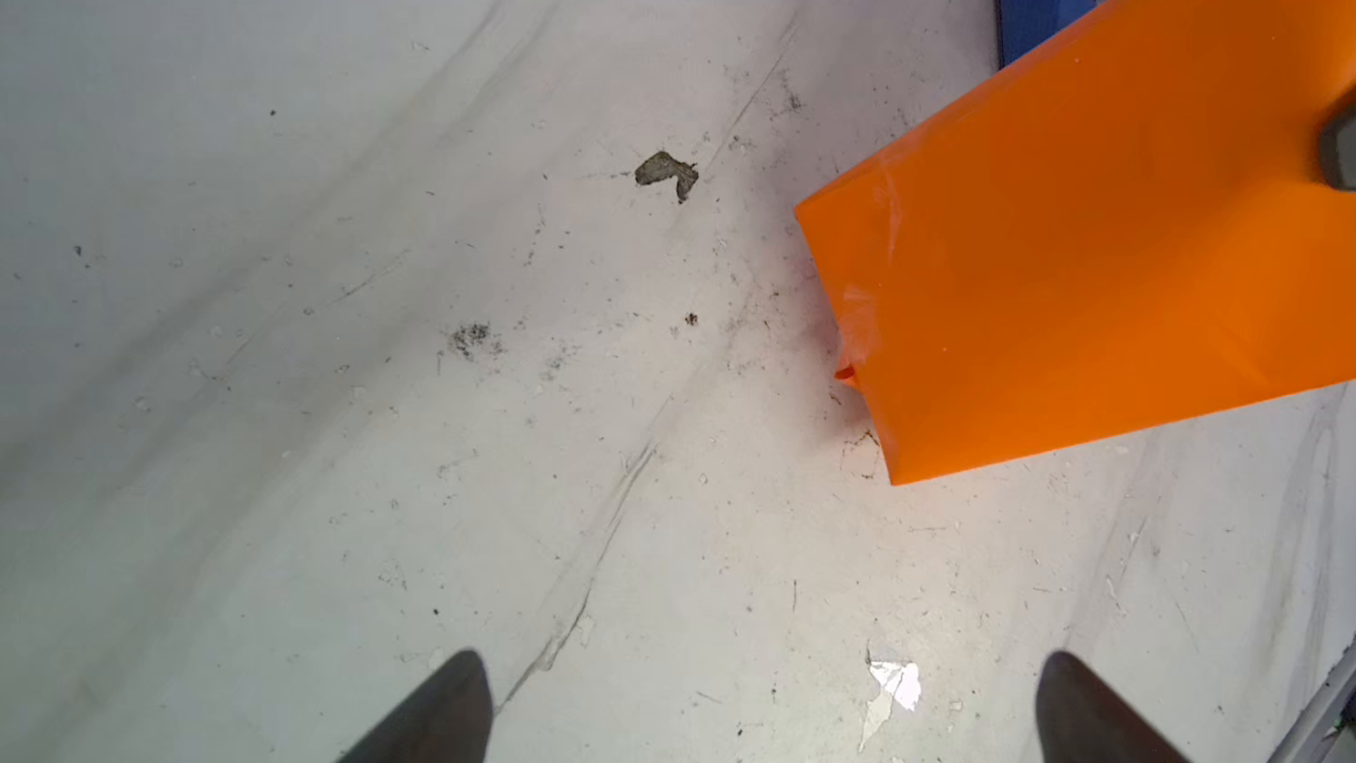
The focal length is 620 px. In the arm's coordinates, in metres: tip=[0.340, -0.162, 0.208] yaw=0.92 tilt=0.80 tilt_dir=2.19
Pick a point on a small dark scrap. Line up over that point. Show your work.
Small dark scrap: pixel (661, 167)
Where the gripper would land: (635, 595)
Error right in the image ~ 0.003 m
Error up in the image ~ 0.193 m
Image right, in the arm's axes = (cos(yaw), sin(yaw)) = (cos(0.92), sin(0.92)) = (0.606, 0.796)
Image up, in the arm's axes = (-sin(yaw), cos(yaw)) = (-0.796, 0.606)
Move = error right * image right + error up * image up = 0.003 * (0.606, 0.796) + 0.193 * (-0.796, 0.606) = (-0.152, 0.119) m
New position = tip + move = (0.340, -0.162) + (-0.152, 0.119) = (0.188, -0.043) m
Length of the move = sqrt((-0.152)**2 + 0.119**2) = 0.193 m
Lined up already (within 0.02 m)? 0.193 >= 0.02, so no
